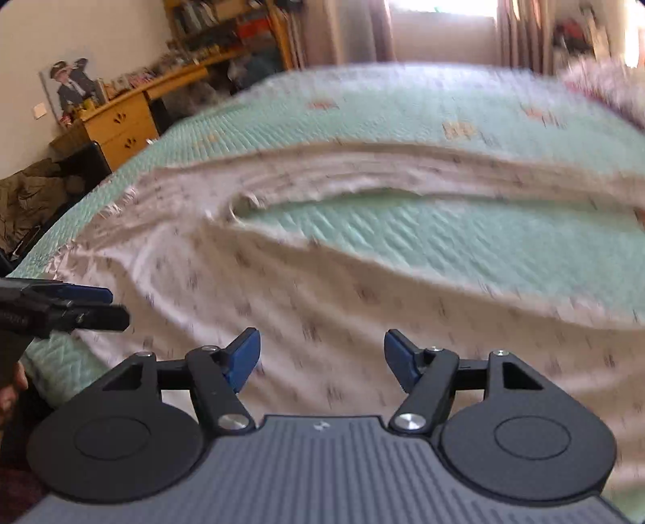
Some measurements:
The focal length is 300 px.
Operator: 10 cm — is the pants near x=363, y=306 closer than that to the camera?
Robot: No
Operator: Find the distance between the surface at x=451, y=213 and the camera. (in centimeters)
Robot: About 28.6 cm.
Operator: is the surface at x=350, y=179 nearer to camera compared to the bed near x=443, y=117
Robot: Yes
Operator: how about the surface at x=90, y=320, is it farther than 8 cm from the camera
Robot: Yes
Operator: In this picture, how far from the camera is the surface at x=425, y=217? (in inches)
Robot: It's about 11.4 in away.
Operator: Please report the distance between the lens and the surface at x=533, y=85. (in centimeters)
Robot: About 79.0 cm from the camera.
